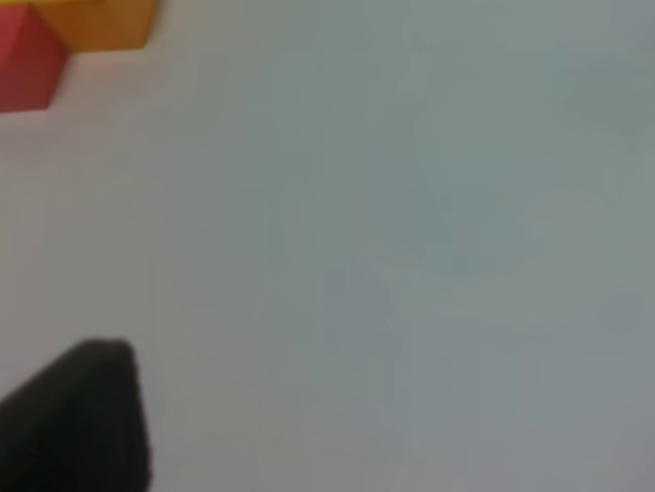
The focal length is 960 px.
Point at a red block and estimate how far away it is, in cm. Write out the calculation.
Location: (5, 57)
Opposite edges: (2, 5), (8, 111)
Size in the image = sqrt((8 - 2)^2 + (111 - 5)^2) = 106 px
Physical size: about 5.3 cm
Depth = focal length * physical size / size in the image = 960 * 5.3 / 106 = 48.0 cm
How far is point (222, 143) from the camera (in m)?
0.464
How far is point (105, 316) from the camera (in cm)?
41.6
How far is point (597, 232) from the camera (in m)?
0.402
